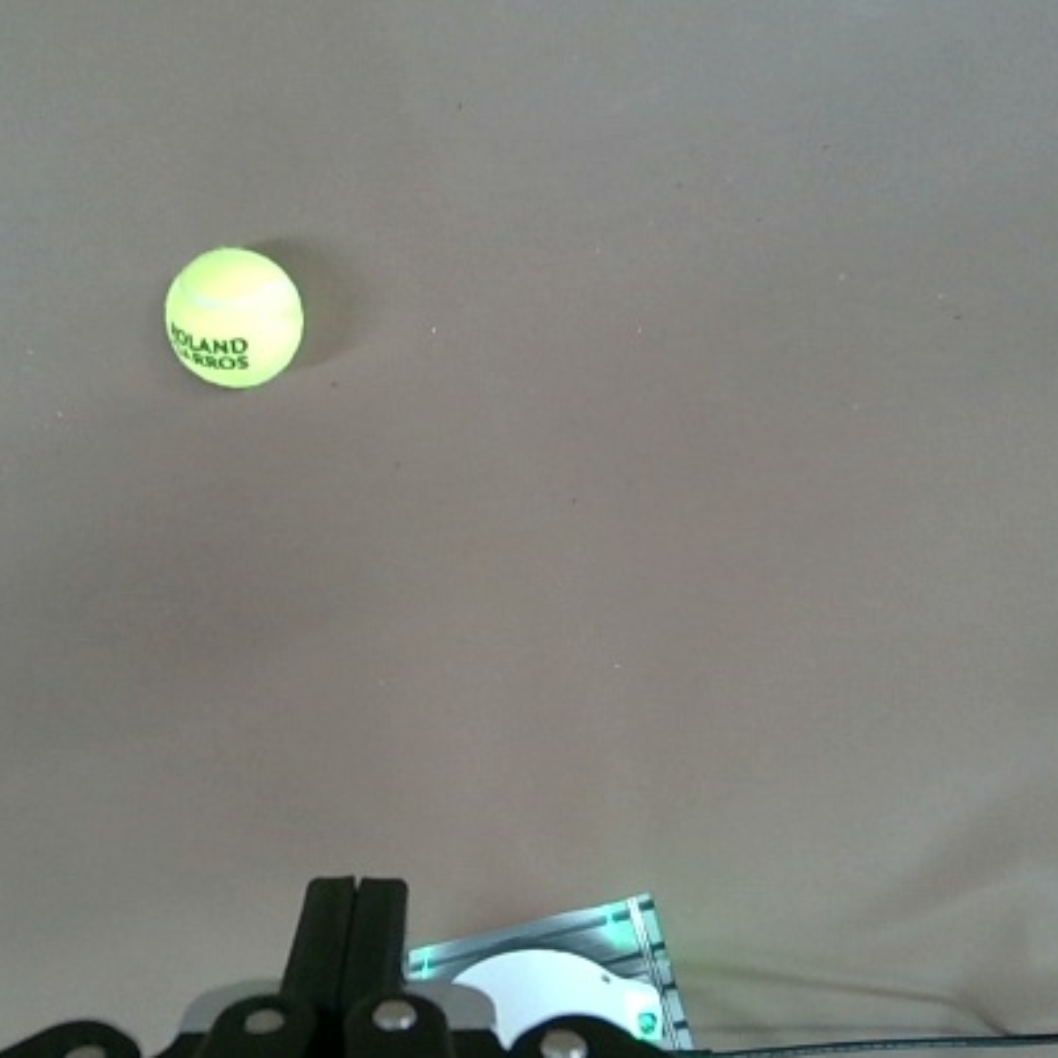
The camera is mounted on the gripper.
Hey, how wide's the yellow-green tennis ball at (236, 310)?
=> About 6.4 centimeters.
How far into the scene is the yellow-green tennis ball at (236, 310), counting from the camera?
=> About 47.6 centimeters.
